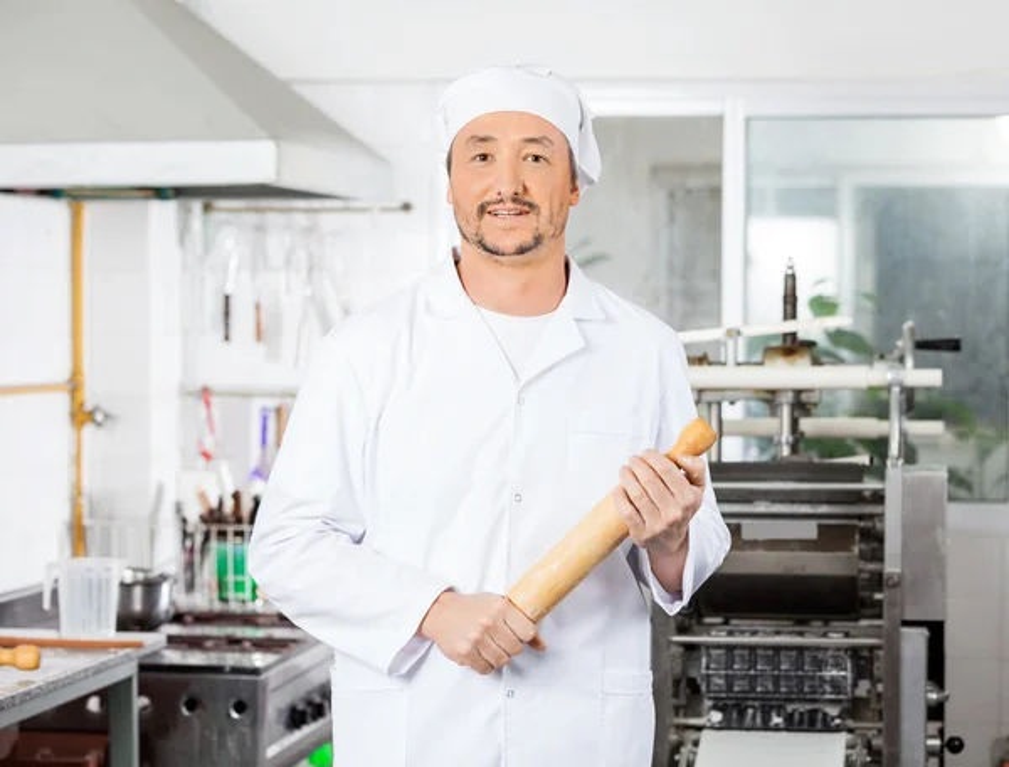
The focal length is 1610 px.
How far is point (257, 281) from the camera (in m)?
4.355
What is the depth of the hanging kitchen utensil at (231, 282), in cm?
431.2
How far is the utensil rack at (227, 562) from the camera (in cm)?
409.8
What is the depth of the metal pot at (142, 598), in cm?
370.5
